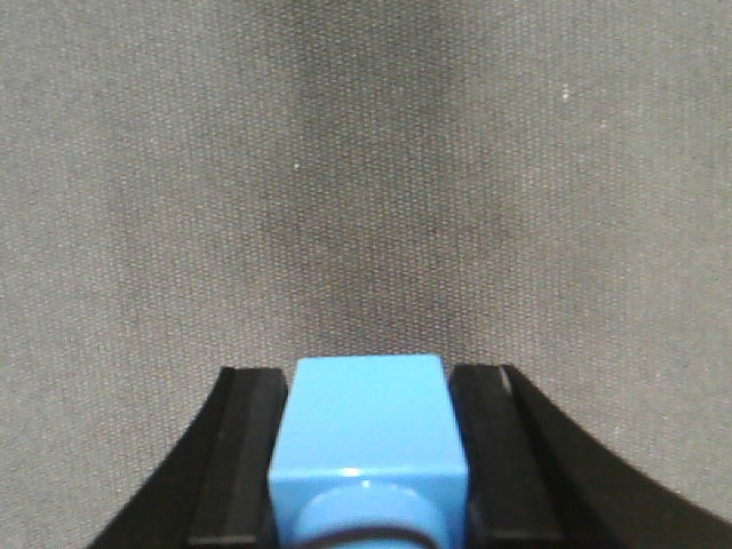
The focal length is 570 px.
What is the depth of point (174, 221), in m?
0.191
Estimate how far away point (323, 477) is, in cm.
7.9
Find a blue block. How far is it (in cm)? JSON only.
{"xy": [370, 454], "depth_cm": 8.2}
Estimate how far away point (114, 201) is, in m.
0.192
